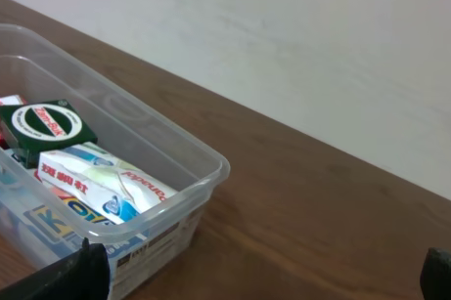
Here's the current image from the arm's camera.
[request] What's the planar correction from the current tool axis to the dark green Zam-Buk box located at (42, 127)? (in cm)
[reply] left 20.8, down 2.7
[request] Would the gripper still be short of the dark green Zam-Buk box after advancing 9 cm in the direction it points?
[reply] Yes.
